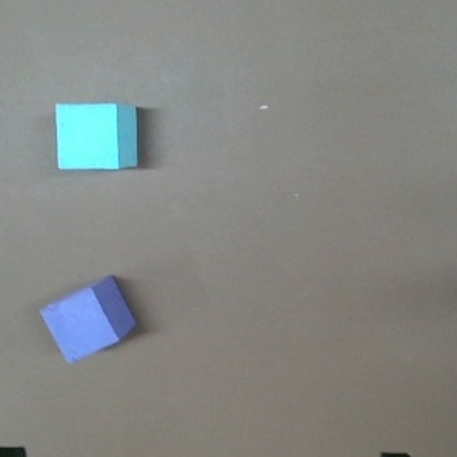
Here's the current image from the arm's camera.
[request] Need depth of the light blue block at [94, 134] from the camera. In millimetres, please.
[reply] Looks like 543 millimetres.
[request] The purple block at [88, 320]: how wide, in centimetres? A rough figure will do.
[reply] Somewhere near 8 centimetres.
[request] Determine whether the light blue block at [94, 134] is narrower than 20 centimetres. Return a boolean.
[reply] True
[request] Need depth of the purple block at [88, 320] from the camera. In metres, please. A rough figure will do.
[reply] The purple block at [88, 320] sits about 0.58 metres away.
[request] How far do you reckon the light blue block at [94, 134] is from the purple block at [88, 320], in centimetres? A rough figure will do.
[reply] I get 18 centimetres.
